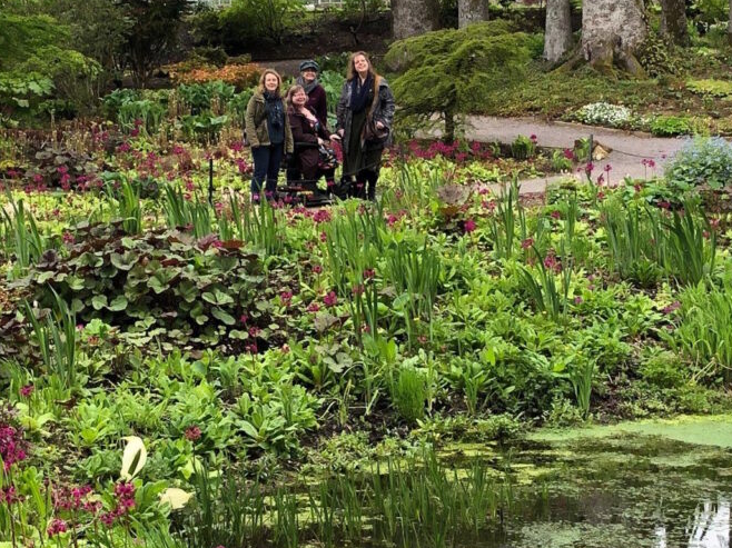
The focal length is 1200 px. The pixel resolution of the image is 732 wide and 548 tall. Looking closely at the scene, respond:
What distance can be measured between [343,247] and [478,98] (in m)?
5.58

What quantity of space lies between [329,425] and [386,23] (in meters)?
24.4

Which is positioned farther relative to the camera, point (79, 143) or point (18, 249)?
point (79, 143)

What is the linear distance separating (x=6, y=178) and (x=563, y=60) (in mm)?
10568

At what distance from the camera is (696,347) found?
656 centimetres

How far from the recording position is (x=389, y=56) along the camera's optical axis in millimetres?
14349

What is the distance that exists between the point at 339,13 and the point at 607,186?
73.1 feet

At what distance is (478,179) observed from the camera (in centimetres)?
1089

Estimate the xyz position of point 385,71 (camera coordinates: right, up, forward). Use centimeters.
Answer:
(36, 375, 2228)

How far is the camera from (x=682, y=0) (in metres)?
23.8

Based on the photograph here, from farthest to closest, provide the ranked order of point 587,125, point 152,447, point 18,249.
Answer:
point 587,125 → point 18,249 → point 152,447

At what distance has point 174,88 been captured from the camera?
20.0 meters

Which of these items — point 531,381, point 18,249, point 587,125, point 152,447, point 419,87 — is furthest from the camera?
point 587,125

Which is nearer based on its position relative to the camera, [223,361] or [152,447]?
[152,447]

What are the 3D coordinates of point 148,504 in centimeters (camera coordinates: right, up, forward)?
(-78, -82, 434)

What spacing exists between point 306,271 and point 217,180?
490 cm

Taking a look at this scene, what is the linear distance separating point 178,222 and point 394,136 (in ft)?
18.3

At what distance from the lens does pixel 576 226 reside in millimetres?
8676

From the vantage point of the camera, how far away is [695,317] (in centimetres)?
680

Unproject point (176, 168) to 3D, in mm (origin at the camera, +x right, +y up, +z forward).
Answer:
(-2011, 1123, 12883)

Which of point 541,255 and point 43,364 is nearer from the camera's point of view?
point 43,364

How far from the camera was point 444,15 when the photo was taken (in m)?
28.1

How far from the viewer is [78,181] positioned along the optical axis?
11.2m
